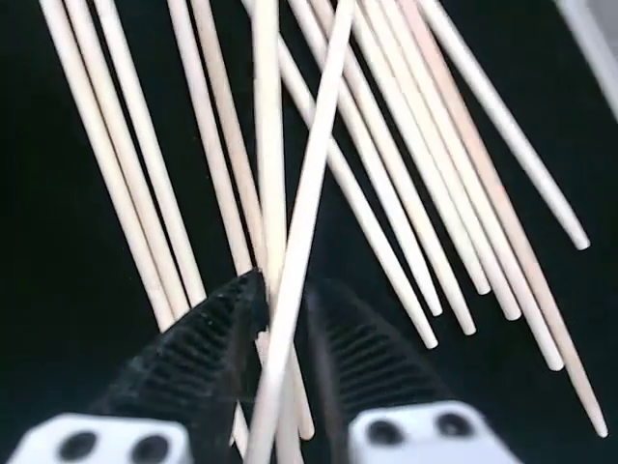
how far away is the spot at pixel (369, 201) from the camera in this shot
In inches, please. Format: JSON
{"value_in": 6.3}
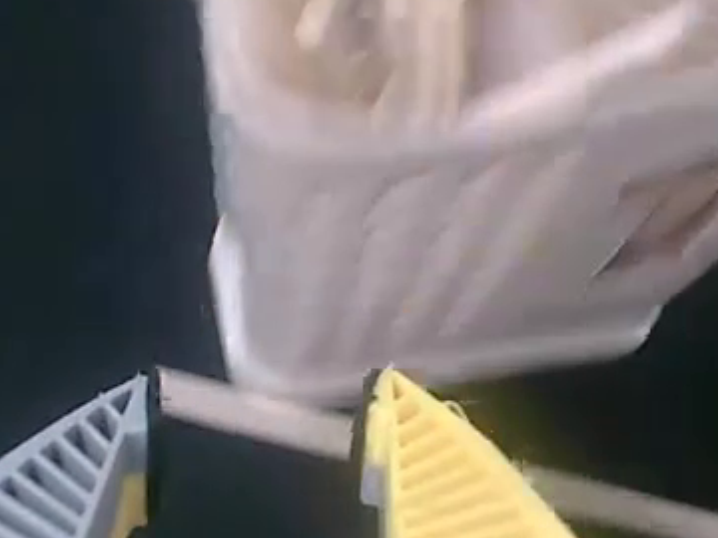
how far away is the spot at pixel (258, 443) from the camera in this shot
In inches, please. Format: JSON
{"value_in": 11.0}
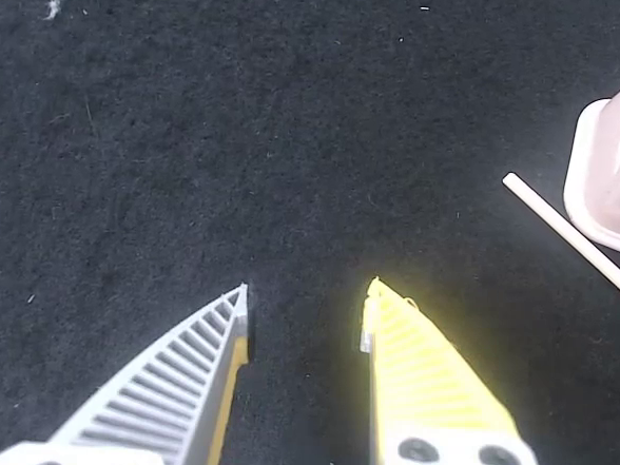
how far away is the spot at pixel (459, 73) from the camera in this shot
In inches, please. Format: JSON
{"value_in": 8.8}
